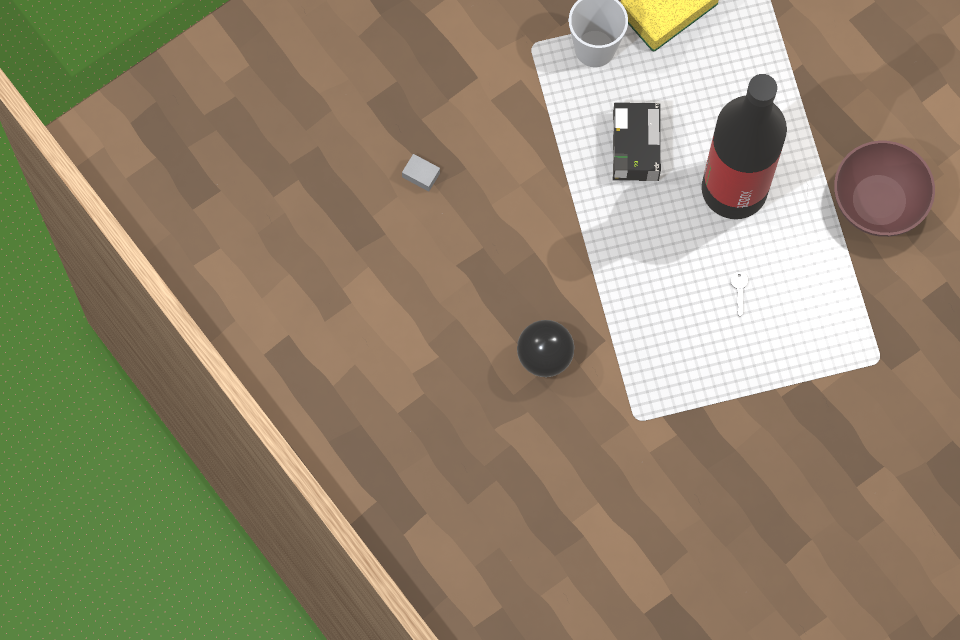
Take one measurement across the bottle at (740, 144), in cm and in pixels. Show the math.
Physical size ≈ 7.4 cm
Edges: (713, 138), (780, 154)
Size in pixels = √((780 − 713)² + (154 − 138)²) = 69 px
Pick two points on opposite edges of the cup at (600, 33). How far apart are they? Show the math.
Physical size ≈ 6.2 cm
Edges: (571, 33), (624, 33)
Size in pixels = 624 − 571 = 53 px
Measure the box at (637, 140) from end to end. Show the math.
Physical size ≈ 8.8 cm
Edges: (637, 103), (637, 180)
Size in pixels = 180 − 103 = 77 px
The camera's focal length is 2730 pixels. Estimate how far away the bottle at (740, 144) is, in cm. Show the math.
Depth = focal length × physical size ÷ size in pixels = 2730 × 7.4 ÷ 69 = 292.8 cm
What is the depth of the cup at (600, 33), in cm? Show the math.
Depth = focal length × physical size ÷ size in pixels = 2730 × 6.2 ÷ 53 = 319.4 cm
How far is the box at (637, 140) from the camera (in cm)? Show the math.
Depth = focal length × physical size ÷ size in pixels = 2730 × 8.8 ÷ 77 = 312.0 cm
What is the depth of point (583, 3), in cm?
309.3
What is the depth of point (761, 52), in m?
3.15
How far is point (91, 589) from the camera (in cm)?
367.2
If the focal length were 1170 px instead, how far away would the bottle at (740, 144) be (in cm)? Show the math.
Depth = focal length × physical size ÷ size in pixels = 1170 × 7.4 ÷ 69 = 125.5 cm
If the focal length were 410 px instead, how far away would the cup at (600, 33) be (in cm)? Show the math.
Depth = focal length × physical size ÷ size in pixels = 410 × 6.2 ÷ 53 = 48.0 cm
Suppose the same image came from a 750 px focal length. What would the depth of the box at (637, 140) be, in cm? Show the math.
Depth = focal length × physical size ÷ size in pixels = 750 × 8.8 ÷ 77 = 85.7 cm
